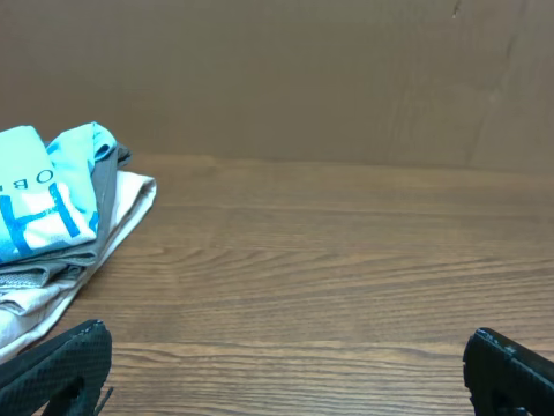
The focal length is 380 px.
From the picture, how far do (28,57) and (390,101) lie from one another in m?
0.519

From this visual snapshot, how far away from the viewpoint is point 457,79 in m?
0.551

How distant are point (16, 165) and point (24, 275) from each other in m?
0.106

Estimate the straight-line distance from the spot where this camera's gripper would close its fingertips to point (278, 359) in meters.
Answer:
0.207

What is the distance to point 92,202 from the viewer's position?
33.0 cm

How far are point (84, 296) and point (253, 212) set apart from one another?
0.680 ft

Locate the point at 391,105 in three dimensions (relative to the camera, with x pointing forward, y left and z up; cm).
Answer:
(57.1, -17.7, 15.7)

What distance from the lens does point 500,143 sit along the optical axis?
1.999 feet

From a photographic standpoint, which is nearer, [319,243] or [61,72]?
[319,243]

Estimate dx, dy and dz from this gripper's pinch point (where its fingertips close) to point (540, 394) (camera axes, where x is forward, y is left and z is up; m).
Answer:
(-0.029, -0.046, 0.000)

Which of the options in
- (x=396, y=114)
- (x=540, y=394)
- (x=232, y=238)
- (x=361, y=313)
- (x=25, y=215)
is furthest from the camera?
(x=396, y=114)

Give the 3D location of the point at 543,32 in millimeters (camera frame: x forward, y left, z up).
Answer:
(518, -382, 251)

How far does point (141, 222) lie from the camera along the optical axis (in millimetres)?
434

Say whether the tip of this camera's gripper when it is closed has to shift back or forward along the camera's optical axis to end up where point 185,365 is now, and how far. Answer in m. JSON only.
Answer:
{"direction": "forward", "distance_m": 0.181}

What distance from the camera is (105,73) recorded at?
536mm

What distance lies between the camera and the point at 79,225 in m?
0.298

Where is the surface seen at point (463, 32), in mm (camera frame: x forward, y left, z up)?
(516, -264, 247)

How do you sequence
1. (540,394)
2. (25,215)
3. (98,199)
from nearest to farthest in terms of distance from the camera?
(540,394) < (25,215) < (98,199)

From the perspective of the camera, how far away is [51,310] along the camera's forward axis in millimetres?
296

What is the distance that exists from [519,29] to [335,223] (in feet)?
1.283

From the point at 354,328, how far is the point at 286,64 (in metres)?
0.381

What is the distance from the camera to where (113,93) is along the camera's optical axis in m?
0.552

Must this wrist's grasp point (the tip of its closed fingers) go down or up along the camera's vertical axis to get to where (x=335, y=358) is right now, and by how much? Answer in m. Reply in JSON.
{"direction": "down", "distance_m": 0.083}

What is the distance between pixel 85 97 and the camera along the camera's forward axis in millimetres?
555

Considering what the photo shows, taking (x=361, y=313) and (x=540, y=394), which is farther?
(x=361, y=313)

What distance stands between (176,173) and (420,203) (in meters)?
0.349

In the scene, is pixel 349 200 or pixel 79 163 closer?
pixel 79 163
